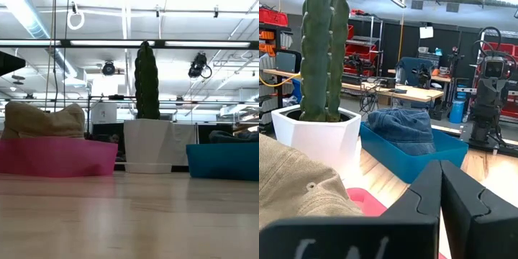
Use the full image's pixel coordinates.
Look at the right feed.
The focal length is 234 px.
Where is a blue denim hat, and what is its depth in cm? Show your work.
Pixel: (401, 126)
Edges: (373, 132), (432, 132)
Span in the image = 432 - 373 = 59 px
Actual span ≈ 14.7 cm
Depth = focal length × actual span / span in the image = 234 × 14.7 / 59 = 58.3 cm
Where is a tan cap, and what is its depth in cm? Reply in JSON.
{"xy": [266, 183], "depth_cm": 18.4}
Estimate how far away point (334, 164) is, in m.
0.393
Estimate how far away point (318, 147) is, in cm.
37.1
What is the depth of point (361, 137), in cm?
63.7
